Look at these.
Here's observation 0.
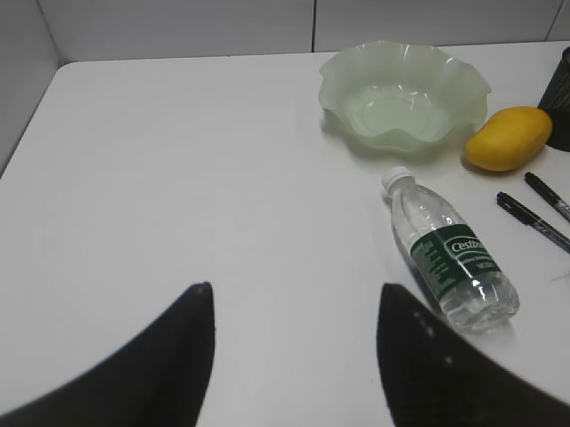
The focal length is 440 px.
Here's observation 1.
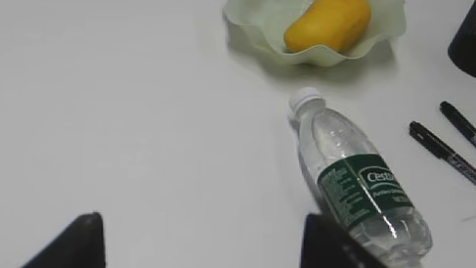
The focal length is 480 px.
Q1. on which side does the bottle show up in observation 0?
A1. Right

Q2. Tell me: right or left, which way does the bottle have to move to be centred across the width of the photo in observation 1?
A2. Left

